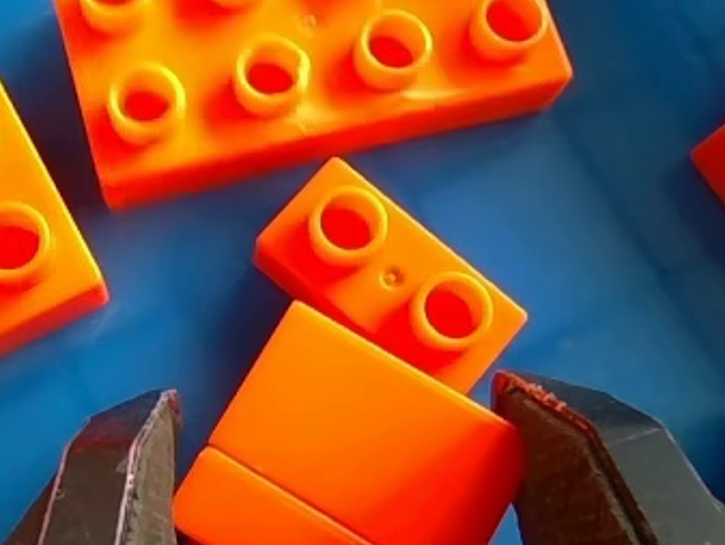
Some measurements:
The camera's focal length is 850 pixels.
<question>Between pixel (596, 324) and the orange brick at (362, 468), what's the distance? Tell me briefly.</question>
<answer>Straight-line distance, pixel (596, 324) to the orange brick at (362, 468): 0.045 m.</answer>
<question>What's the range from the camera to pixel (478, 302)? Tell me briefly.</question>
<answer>The z-distance from the camera to pixel (478, 302) is 0.103 m.</answer>
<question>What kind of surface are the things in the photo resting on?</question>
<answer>They are resting on a smooth blue surface.</answer>
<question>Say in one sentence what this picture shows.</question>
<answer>A close-up view past two dark gripper jaws shows several orange plastic toy building bricks.</answer>
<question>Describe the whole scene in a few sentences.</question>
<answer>Bright orange toy bricks, several with round hollow studs on top, lie spread over a blue surface. Two dark gripper jaws reach in from the bottom, on either side of a smooth-topped orange piece that meets a brick with two visible studs. Other bricks are at the top and left, and a bit of a red-orange object shows at the right edge.</answer>
